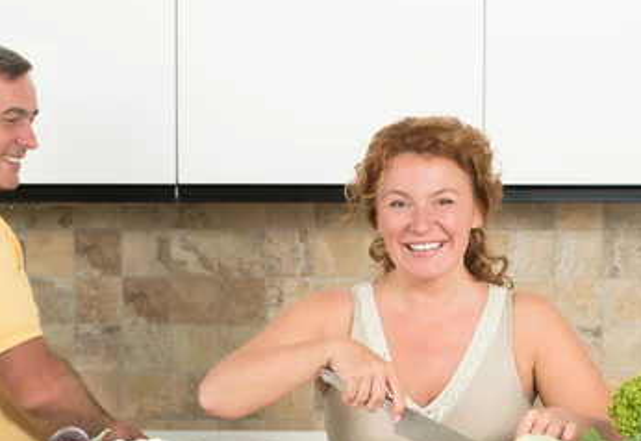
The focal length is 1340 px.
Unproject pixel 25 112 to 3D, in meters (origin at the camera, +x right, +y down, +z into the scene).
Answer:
(-0.54, -0.20, 2.46)

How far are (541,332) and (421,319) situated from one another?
21 centimetres

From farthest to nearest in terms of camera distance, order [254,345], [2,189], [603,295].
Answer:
[603,295] > [2,189] > [254,345]

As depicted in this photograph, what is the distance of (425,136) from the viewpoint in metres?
2.24

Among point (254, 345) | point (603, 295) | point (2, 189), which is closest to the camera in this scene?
point (254, 345)

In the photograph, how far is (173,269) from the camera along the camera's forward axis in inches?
125

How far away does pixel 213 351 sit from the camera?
125 inches

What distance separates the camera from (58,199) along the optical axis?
276 cm

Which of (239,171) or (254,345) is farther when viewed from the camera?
(239,171)

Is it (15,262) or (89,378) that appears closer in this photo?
(15,262)

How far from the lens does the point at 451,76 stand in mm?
2732

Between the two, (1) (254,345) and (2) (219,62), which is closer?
(1) (254,345)

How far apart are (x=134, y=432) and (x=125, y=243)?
1001 mm

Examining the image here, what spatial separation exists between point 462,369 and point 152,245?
117 cm

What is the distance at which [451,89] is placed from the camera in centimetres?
274

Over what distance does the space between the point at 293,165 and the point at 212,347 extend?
0.63m

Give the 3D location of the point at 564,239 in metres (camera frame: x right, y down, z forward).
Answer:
(0.58, 0.05, 3.16)

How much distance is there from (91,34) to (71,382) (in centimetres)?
85

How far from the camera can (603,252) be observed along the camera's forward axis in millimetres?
3159

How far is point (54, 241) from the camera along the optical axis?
3.19 meters

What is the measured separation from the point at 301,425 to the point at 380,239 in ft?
2.83

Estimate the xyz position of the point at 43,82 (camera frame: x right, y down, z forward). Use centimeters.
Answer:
(-56, -28, 274)

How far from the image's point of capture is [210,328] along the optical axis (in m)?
3.17
